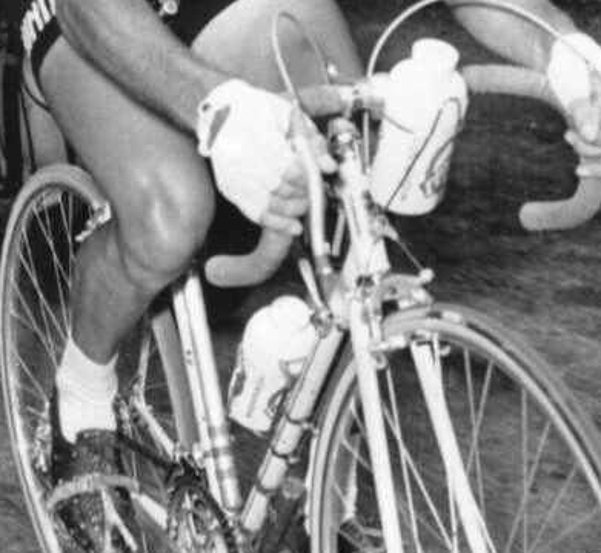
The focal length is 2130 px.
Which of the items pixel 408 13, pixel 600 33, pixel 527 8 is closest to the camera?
pixel 408 13

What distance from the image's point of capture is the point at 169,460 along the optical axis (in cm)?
407

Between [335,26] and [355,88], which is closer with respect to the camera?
[355,88]

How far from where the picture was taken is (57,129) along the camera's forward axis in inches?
206

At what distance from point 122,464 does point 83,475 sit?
0.35 feet

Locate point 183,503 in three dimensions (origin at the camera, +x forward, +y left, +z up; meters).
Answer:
(3.88, 0.21, -0.41)

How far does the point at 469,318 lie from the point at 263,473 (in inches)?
29.9

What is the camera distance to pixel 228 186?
3157 mm

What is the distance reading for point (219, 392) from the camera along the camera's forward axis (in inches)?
152

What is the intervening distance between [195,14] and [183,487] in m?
0.93

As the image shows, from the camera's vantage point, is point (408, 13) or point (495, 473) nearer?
point (408, 13)

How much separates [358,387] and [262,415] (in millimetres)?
490

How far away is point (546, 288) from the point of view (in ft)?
19.9

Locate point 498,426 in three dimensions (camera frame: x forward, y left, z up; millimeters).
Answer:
(3662, -339, -256)

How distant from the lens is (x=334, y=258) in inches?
156

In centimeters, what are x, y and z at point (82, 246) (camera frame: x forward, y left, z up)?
(404, 41, 6)

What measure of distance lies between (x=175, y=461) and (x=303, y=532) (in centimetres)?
32

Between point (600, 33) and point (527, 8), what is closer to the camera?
point (527, 8)

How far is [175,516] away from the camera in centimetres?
390

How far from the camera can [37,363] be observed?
208 inches

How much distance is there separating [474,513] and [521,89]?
633 millimetres

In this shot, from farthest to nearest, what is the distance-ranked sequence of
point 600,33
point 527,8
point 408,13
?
point 600,33 → point 527,8 → point 408,13

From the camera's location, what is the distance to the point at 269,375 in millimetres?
3632
